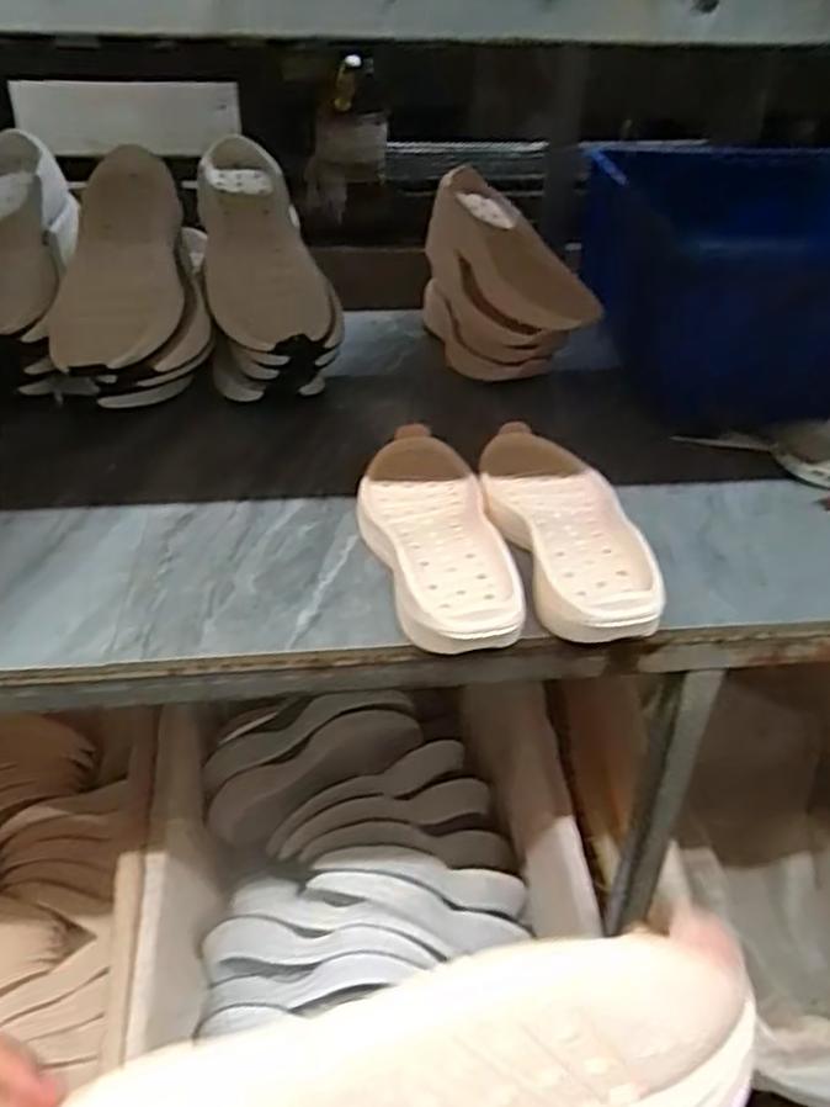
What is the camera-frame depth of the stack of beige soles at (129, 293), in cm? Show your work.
Edges: (108, 153), (167, 401)
True size across the line of sight: about 25.7 cm
Apparent size = sqrt((167 - 108)^2 + (401 - 153)^2) = 255 px
Focal length: about 830 px
Distance from the camera = focal length * true size / apparent size = 830 * 25.7 / 255 = 83.7 cm
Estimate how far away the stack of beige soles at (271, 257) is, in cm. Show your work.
Edges: (233, 133), (258, 401)
True size across the line of sight: about 27.6 cm
Apparent size = sqrt((258 - 233)^2 + (401 - 133)^2) = 269 px
Distance from the camera = focal length * true size / apparent size = 830 * 27.6 / 269 = 85.2 cm
